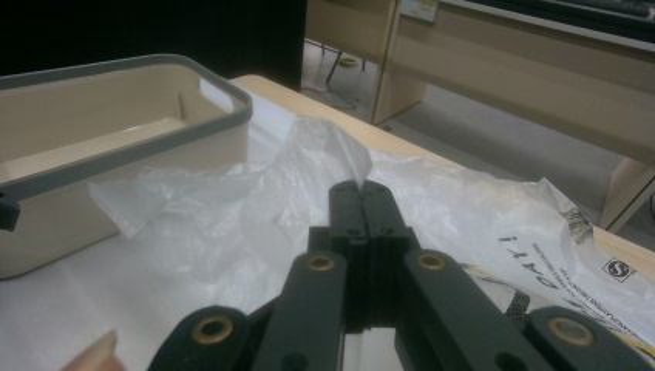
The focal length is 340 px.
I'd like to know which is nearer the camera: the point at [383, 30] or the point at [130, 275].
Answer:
The point at [130, 275]
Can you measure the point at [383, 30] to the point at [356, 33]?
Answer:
16.7 cm
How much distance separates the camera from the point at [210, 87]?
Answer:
43.6 cm
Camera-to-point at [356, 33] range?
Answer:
174.0 cm
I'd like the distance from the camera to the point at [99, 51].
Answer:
87.4 cm
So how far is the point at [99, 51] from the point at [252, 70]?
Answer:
53.9 cm
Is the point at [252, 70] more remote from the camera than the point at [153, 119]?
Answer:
Yep
